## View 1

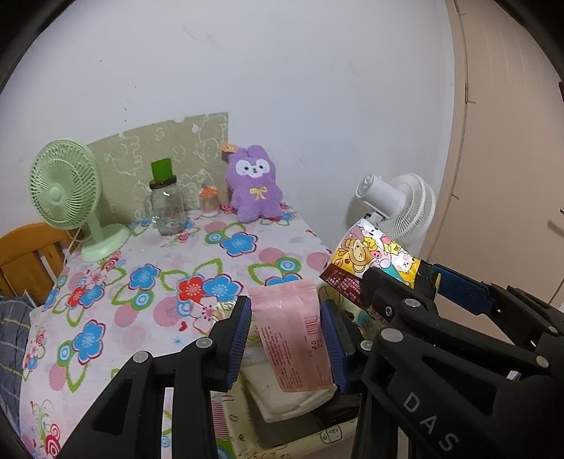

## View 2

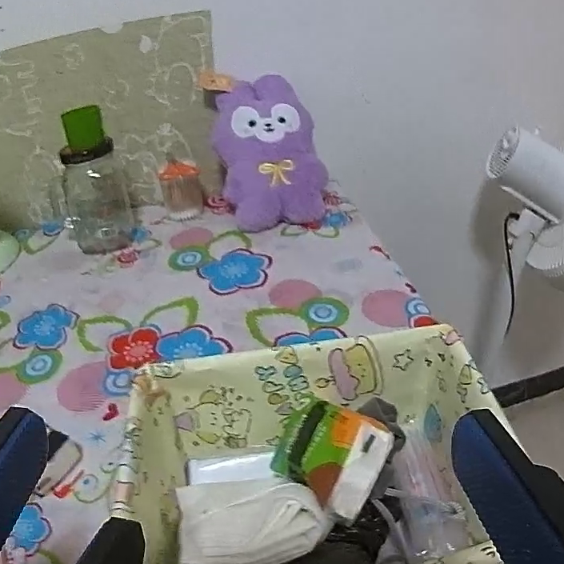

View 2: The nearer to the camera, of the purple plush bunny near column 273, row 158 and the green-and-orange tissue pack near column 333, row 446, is the green-and-orange tissue pack.
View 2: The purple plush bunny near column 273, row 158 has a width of 12.9cm.
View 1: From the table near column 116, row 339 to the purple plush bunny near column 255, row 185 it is 46.0cm.
